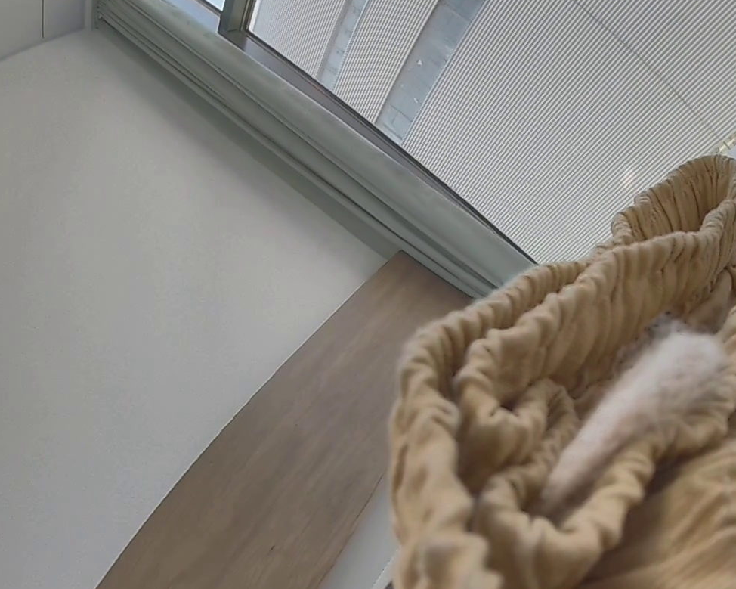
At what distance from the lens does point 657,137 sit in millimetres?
819

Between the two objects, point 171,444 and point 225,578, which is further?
point 171,444

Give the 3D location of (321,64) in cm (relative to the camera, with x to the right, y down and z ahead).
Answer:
(-21.1, -84.5, 139.4)

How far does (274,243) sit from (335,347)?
46.7 cm

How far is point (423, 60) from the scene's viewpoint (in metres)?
1.142

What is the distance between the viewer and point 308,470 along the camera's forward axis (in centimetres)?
92.3

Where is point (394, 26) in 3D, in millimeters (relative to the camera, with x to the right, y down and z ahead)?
(37, -851, 1139)

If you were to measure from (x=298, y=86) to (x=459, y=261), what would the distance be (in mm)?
879

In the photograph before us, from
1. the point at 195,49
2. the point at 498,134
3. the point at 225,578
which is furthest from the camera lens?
the point at 195,49

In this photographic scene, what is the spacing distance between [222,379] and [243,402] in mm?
88

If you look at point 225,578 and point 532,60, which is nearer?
point 225,578

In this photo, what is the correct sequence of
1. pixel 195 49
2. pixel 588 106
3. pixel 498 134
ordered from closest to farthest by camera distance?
pixel 588 106
pixel 498 134
pixel 195 49

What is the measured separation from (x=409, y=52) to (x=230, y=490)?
1.313 metres

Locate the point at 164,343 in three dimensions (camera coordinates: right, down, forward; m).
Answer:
(-0.574, 0.126, 1.087)

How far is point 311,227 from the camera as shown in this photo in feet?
4.852

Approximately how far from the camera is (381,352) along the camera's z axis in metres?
1.172

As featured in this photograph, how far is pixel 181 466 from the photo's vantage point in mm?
917

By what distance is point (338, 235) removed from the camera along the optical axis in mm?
1496

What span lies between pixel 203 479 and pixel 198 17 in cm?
170.1

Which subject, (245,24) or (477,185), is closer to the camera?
(477,185)

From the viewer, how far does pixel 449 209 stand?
4.042 ft

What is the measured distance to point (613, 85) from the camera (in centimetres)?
83.2

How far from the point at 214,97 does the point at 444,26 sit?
92.5 centimetres
